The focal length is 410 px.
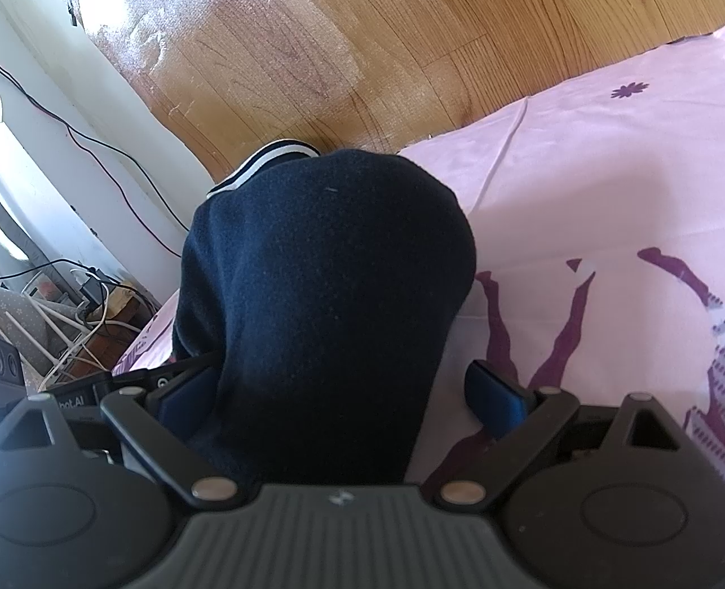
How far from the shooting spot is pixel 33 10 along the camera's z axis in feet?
1.579

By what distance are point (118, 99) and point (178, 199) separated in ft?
0.785

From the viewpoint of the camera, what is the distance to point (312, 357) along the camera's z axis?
0.125 meters

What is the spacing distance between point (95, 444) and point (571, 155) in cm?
32.5

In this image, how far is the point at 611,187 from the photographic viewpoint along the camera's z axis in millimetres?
227

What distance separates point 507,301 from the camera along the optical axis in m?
0.217

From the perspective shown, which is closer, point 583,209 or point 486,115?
point 583,209

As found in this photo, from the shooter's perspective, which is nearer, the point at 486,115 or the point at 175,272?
the point at 486,115

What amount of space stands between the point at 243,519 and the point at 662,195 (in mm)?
252

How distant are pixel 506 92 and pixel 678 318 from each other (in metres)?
0.352

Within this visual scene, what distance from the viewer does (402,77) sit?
44.0cm

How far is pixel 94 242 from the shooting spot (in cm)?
72.9

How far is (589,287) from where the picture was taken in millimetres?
187

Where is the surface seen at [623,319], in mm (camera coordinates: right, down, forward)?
(114, 10, 160)

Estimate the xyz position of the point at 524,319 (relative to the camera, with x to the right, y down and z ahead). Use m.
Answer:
(0.080, 0.012, 0.200)

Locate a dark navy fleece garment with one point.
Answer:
[326, 289]

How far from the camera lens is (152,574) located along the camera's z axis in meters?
0.041

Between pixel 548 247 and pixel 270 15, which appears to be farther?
pixel 270 15
